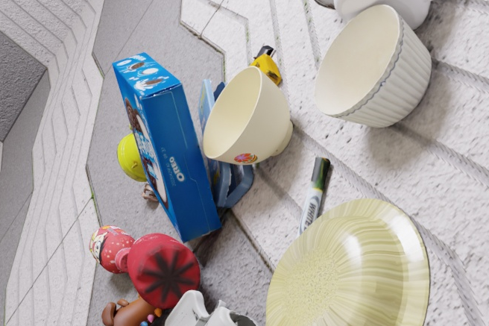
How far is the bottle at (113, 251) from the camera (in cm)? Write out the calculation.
Edge pixels: (117, 226), (105, 269)
True span: about 6.7 cm
Span in the image = sqrt((117 - 105)^2 + (269 - 226)^2) = 45 px
Focal length: about 680 px
Depth = focal length * true span / span in the image = 680 * 6.7 / 45 = 101.2 cm
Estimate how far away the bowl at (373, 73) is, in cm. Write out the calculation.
Edge pixels: (376, 5), (376, 127)
True span: about 11.5 cm
Span in the image = 127 - 5 = 122 px
Depth = focal length * true span / span in the image = 680 * 11.5 / 122 = 64.1 cm
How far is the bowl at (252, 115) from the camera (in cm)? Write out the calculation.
Edge pixels: (248, 66), (247, 164)
True span: about 11.5 cm
Span in the image = sqrt((248 - 247)^2 + (164 - 66)^2) = 98 px
Depth = focal length * true span / span in the image = 680 * 11.5 / 98 = 79.8 cm
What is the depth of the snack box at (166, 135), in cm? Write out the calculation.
Edge pixels: (141, 52), (195, 239)
True span: about 25.8 cm
Span in the image = sqrt((195 - 141)^2 + (239 - 52)^2) = 195 px
Depth = focal length * true span / span in the image = 680 * 25.8 / 195 = 90.0 cm
